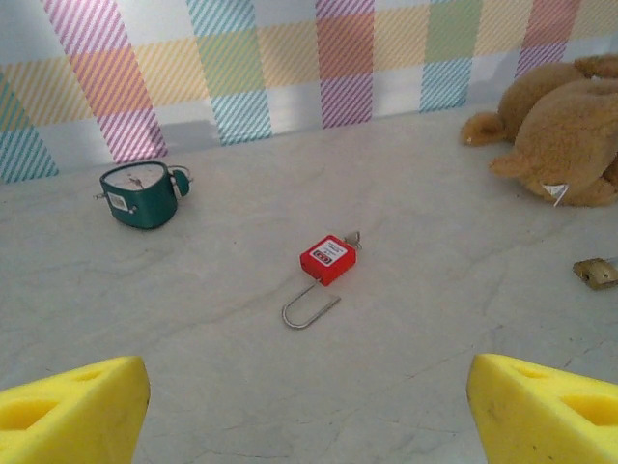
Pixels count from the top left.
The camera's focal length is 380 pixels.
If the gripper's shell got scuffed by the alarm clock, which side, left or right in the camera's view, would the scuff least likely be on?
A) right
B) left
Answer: A) right
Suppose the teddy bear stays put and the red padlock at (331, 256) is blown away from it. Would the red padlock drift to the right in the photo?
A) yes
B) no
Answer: B) no
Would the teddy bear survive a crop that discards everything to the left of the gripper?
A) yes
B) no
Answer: A) yes
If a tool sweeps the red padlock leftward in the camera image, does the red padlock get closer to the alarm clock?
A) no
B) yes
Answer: B) yes
